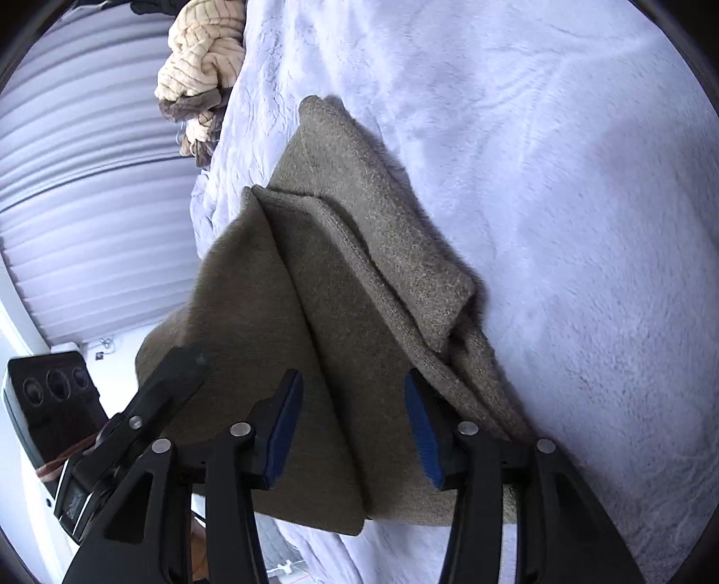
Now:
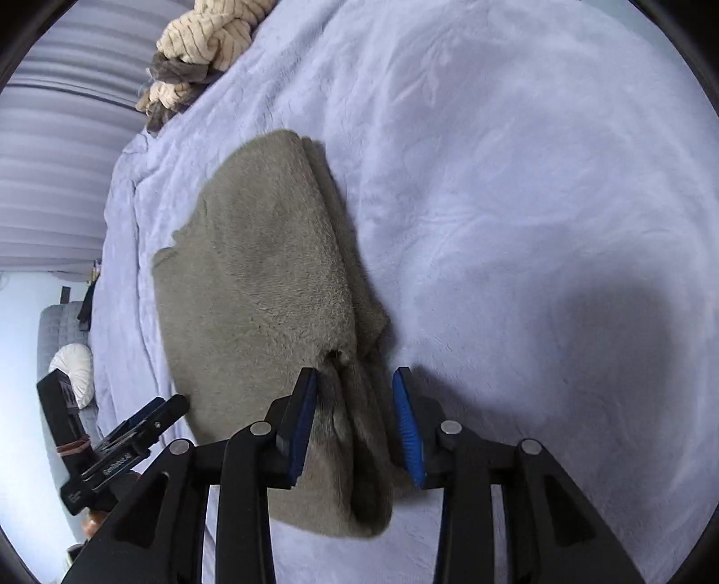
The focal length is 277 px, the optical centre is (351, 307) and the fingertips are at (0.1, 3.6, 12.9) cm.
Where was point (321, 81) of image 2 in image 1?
[304, 36]
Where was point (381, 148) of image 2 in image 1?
[381, 46]
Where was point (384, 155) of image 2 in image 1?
[388, 50]
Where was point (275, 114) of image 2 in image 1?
[283, 92]
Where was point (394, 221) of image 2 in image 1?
[443, 125]
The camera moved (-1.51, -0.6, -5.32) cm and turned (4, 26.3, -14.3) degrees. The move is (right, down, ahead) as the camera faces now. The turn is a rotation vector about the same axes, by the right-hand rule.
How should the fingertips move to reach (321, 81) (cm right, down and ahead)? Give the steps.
Match in image 1: (304, 36)
Lens distortion: too large to triangulate
Depth by eye ≈ 16.9 cm
Right of the camera ≈ -2.4 cm
Down from the camera ≈ -18.4 cm
Offset = (right, down, depth) - fingertips = (-2.4, -18.4, 16.9) - (0.1, 3.6, 12.9) = (-2.5, -22.0, 4.0) cm
Would the fingertips close on that exact spot? no
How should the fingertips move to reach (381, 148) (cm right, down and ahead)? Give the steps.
Match in image 1: (381, 46)
Lens distortion: too large to triangulate
Depth by eye ≈ 13.5 cm
Right of the camera ≈ 1.7 cm
Down from the camera ≈ -8.8 cm
Offset = (right, down, depth) - fingertips = (1.7, -8.8, 13.5) - (0.1, 3.6, 12.9) = (1.6, -12.4, 0.6) cm
Would the fingertips close on that exact spot? no
